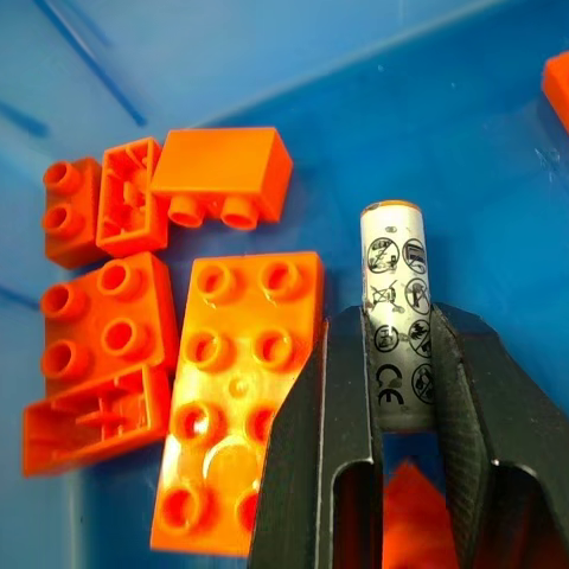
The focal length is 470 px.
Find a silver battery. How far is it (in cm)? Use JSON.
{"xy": [396, 309], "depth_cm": 9.7}
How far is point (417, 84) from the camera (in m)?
0.146
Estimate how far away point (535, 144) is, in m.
0.129
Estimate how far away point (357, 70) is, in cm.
15.2
